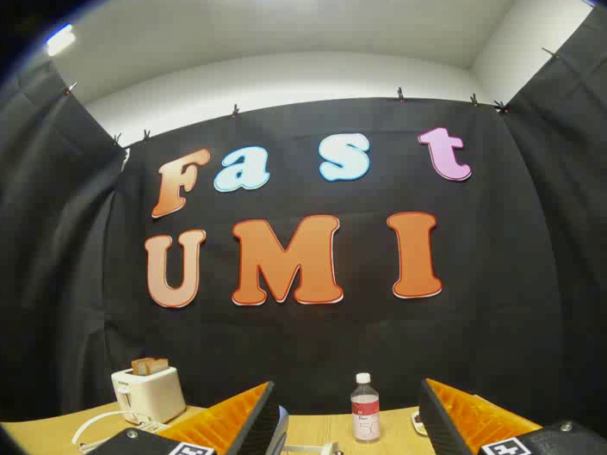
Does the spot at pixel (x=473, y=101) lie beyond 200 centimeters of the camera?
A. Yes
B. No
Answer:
B. No
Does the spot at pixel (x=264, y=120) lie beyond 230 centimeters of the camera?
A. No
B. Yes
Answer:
A. No
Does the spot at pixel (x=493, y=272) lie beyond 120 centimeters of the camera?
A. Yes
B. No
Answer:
B. No
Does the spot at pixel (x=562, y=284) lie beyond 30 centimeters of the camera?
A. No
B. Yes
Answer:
B. Yes
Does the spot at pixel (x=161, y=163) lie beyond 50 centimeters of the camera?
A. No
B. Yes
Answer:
B. Yes
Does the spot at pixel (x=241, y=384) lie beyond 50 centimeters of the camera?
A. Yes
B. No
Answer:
A. Yes
